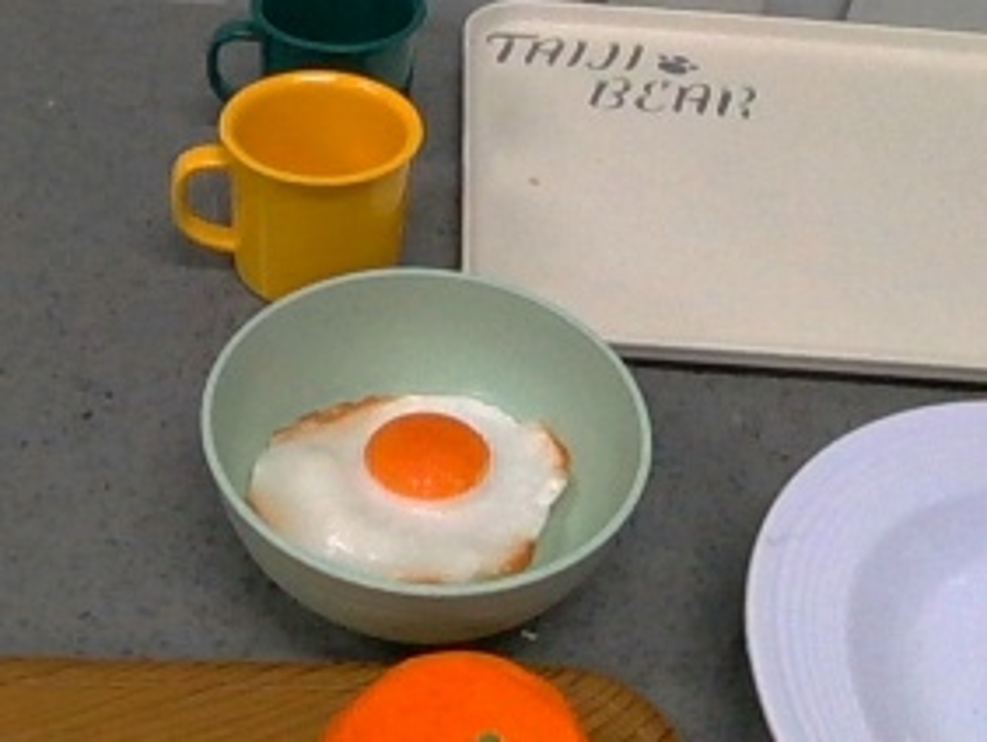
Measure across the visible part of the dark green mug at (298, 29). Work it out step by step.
True size ≈ 9.1 cm
Edge pixels: (216, 34), (422, 22)
Size in the image = √((422 − 216)² + (34 − 22)²) = 206 px
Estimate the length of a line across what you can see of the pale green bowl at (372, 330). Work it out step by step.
True size ≈ 13.0 cm
Edge pixels: (208, 456), (649, 456)
Size in the image = 649 − 208 = 441 px
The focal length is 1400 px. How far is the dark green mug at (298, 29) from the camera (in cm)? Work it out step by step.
Distance from the camera = focal length × true size / size in the image = 1400 × 9.1 / 206 = 61.8 cm
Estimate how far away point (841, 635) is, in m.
0.395
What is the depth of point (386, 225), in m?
0.535
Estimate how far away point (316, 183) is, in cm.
50.5
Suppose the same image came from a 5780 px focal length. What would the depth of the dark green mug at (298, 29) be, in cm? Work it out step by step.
Distance from the camera = focal length × true size / size in the image = 5780 × 9.1 / 206 = 255.3 cm
